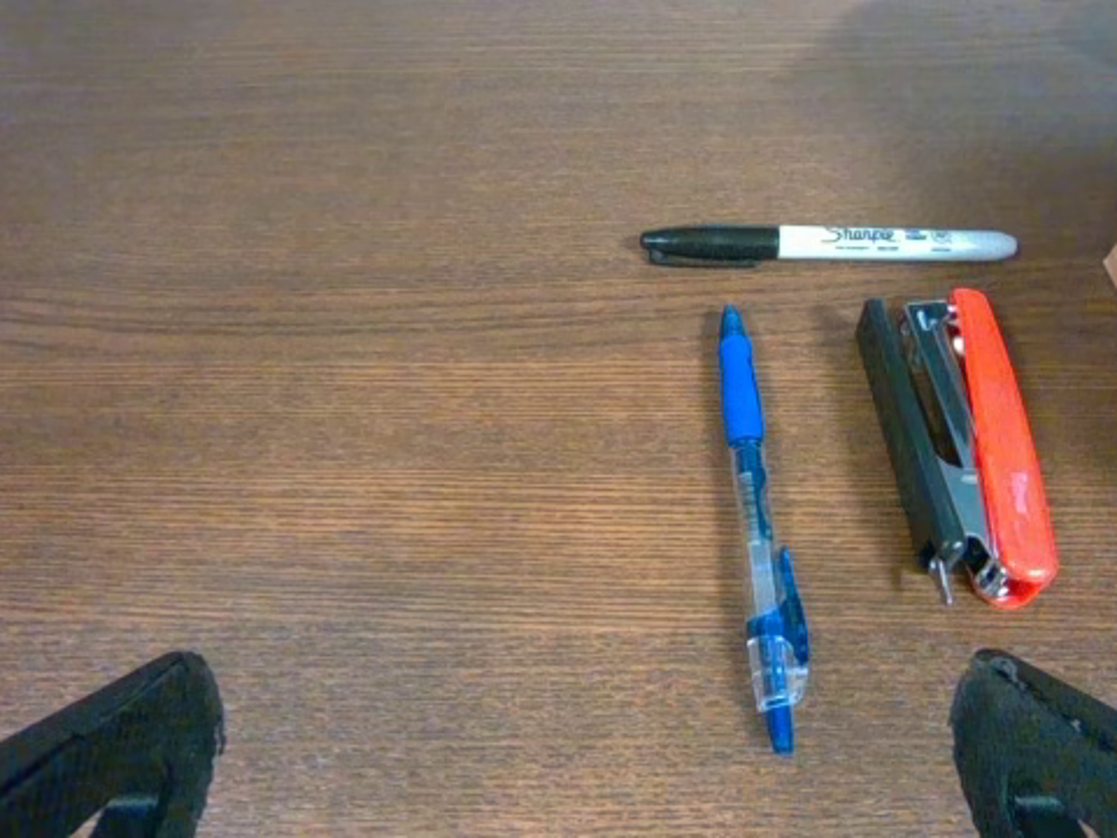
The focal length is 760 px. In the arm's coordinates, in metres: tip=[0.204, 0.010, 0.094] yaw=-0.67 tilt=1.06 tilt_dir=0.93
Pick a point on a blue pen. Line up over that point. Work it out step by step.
Blue pen: pixel (776, 618)
Going straight down, the gripper lands at: (611, 810)
Offset right in the image ≈ 0.044 m
Offset up in the image ≈ 0.045 m
Image right, in the arm's axes = (cos(yaw), sin(yaw)) = (cos(-0.67), sin(-0.67)) = (0.784, -0.621)
Image up, in the arm's axes = (-sin(yaw), cos(yaw)) = (0.621, 0.784)
Move = offset right × image right + offset up × image up = 0.044 × (0.784, -0.621) + 0.045 × (0.621, 0.784) = (0.062, 0.008) m
Target = tip + move = (0.204, 0.010) + (0.062, 0.008) = (0.266, 0.018) m
Distance to move = √(0.062² + 0.008²) = 0.063 m
Lined up already (within 0.02 m)? 0.063 ≥ 0.02, so no
